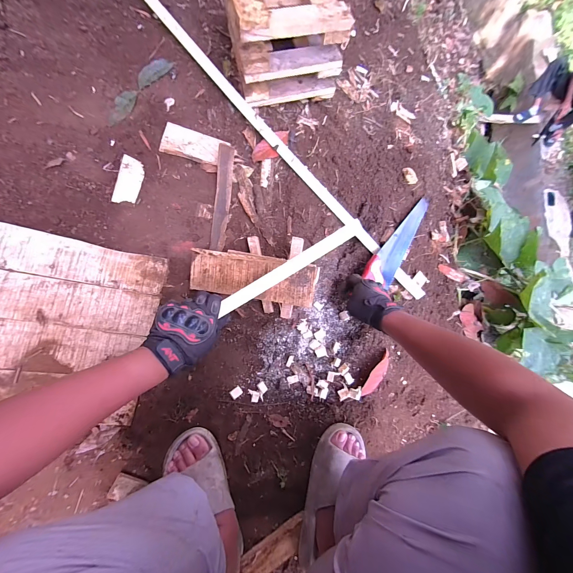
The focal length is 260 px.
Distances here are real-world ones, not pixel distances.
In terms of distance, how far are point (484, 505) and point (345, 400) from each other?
42.6 centimetres

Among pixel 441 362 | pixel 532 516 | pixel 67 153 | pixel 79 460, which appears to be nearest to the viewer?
pixel 532 516

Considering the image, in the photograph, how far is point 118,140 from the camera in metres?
0.600

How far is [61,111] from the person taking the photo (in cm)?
57.2

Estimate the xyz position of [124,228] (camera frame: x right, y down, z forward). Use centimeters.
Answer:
(-37.2, -13.4, 60.3)

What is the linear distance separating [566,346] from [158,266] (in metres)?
1.046

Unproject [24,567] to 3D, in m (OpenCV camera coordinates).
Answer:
(-0.205, 0.220, 0.205)

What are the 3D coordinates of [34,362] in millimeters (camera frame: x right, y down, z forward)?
(-475, 144, 494)

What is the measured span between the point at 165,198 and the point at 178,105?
24.7 cm

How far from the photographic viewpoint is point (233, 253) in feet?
1.946

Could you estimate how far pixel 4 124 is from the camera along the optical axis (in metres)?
0.516

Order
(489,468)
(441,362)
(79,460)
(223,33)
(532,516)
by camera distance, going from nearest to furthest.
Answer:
(532,516), (489,468), (441,362), (79,460), (223,33)

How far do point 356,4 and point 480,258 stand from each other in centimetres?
93.6

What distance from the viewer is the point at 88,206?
579mm

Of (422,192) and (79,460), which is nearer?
(79,460)

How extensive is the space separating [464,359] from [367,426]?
0.402m

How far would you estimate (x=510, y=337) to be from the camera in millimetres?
795

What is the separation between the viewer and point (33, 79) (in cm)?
54.9

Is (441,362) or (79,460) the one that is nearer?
(441,362)

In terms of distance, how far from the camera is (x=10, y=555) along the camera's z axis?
8.26 inches

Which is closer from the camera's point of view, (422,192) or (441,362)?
(441,362)

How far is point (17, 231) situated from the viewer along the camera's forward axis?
20.09 inches

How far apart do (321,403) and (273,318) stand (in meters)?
0.233
